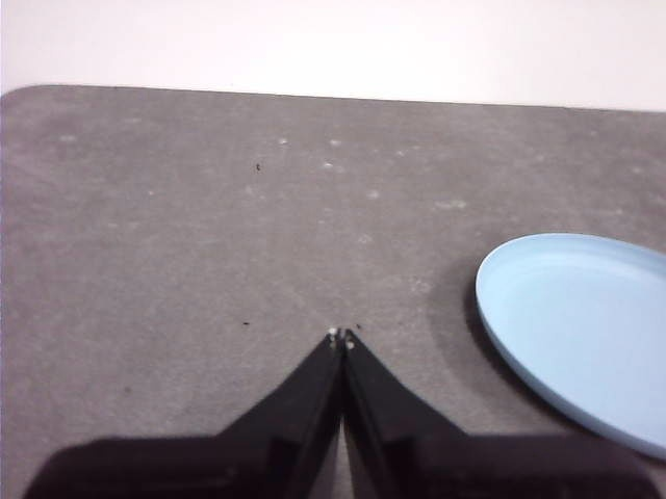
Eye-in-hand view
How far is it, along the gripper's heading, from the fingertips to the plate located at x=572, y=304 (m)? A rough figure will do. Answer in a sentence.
The approach depth from the fingertips to the plate located at x=572, y=304 is about 0.20 m.

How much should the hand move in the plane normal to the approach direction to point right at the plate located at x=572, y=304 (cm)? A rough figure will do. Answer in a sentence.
The in-plane displacement from the gripper axis to the plate located at x=572, y=304 amounts to 17 cm to the right and 9 cm down.

